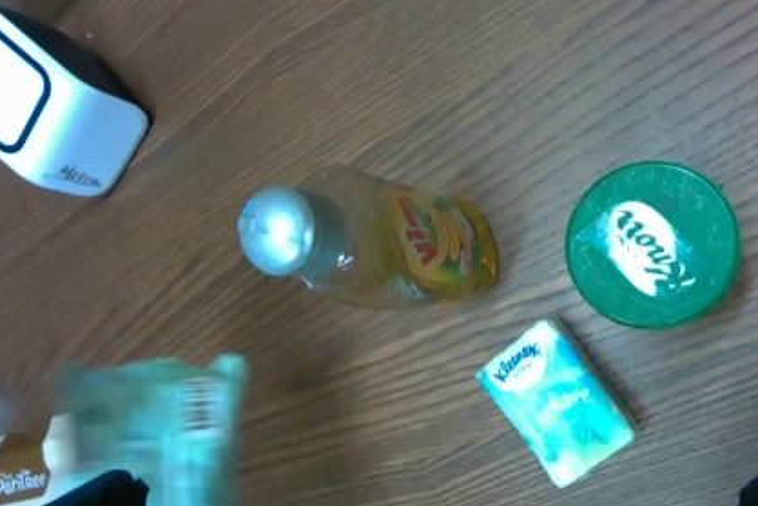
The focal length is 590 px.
- If you stood behind the camera looking the way it points, which hand would be on the side of the packet at pixel (563, 410): right or left?
= right
- Would the packet at pixel (563, 410) need a longer hook than the shiny silver cap at pixel (276, 220) to pull it in to the camera?
= yes
- When sorting by increasing size, is it an error if the lid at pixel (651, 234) comes earlier than the shiny silver cap at pixel (276, 220)?
= yes
- Which image direction, right or left, takes a centred tool toward the lid?
= right
- Would the lid overhang the gripper less than the shiny silver cap at pixel (276, 220) does?
= no
- Is a leftward sweep from the image centre the one that risks meeting the lid?
= no
